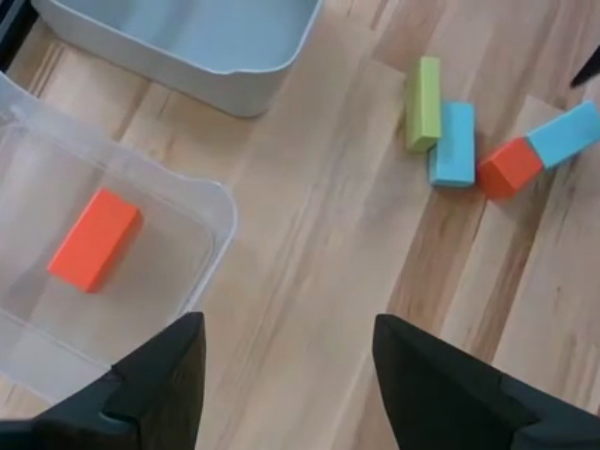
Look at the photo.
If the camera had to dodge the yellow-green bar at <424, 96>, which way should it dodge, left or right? Left
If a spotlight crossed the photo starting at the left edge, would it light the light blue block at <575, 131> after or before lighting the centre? After
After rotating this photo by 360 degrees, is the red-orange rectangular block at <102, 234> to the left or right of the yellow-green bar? Left
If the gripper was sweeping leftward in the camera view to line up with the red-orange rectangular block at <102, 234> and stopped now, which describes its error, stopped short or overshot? Stopped short
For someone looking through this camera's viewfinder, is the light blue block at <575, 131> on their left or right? Right
